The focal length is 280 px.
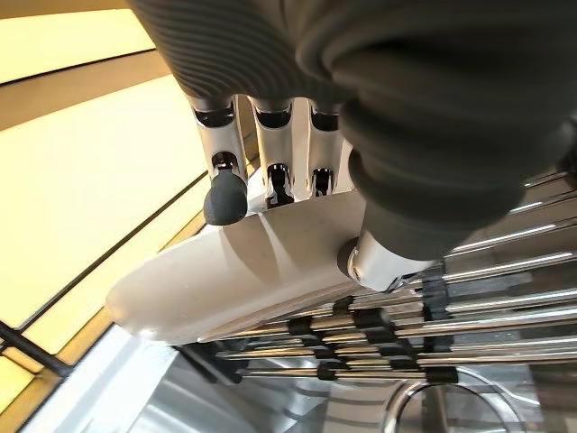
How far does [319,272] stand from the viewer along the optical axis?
0.413 feet

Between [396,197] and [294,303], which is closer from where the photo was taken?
[396,197]

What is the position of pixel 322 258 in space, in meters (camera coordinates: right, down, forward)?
(0.012, 0.011, 0.124)

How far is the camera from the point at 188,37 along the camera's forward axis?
0.229 feet

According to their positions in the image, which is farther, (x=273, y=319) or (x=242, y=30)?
(x=273, y=319)

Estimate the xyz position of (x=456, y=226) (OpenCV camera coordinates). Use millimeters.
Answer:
(35, -1, 62)

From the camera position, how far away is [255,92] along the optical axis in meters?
0.09

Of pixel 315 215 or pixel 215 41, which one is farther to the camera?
pixel 315 215

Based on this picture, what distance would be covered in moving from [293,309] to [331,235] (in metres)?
0.04

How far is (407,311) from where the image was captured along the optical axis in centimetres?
21.5

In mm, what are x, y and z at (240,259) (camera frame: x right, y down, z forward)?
(-25, 12, 128)

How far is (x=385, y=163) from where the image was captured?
0.06 m

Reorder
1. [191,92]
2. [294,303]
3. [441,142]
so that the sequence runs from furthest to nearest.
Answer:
[294,303] > [191,92] > [441,142]

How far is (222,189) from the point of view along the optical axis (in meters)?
0.13

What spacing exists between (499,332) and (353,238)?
0.564 ft

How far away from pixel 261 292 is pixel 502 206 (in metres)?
0.10

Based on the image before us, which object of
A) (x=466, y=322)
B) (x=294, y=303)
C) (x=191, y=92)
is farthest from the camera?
(x=466, y=322)

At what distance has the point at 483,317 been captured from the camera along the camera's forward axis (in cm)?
21.0

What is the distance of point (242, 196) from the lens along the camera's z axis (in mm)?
132

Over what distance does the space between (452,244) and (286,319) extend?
0.17 meters

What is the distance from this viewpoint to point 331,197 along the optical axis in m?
0.13

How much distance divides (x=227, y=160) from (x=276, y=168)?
1.65 inches

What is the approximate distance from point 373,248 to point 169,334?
0.12m
